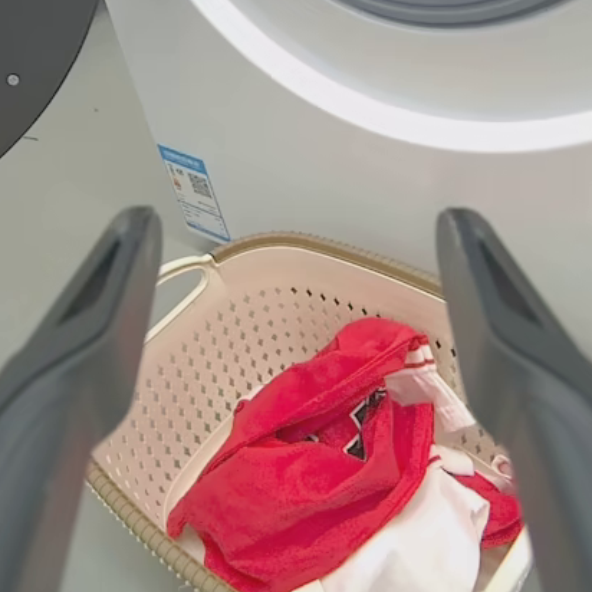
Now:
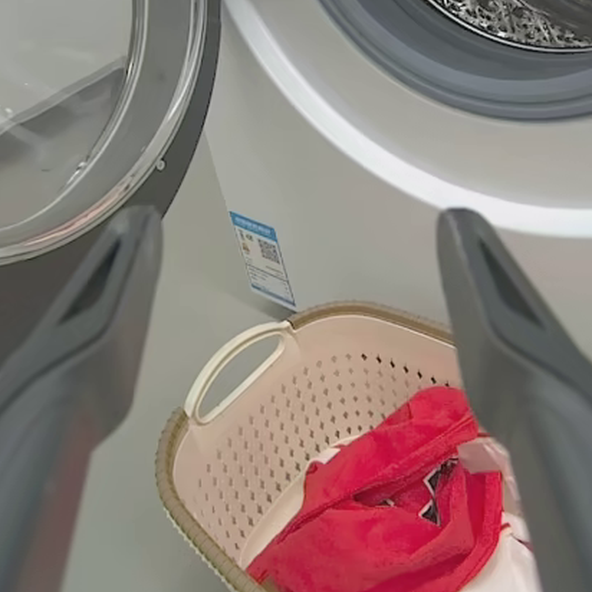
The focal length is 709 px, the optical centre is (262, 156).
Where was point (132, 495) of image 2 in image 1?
hidden
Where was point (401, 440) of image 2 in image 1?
[324, 372]
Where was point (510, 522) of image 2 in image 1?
[442, 455]
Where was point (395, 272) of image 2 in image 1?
[328, 202]
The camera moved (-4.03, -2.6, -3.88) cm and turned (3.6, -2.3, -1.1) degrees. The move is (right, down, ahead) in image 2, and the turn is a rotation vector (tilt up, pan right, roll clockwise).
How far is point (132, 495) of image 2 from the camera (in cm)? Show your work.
In image 1: hidden, so can't triangulate
Estimated depth ≈ 64.7 cm
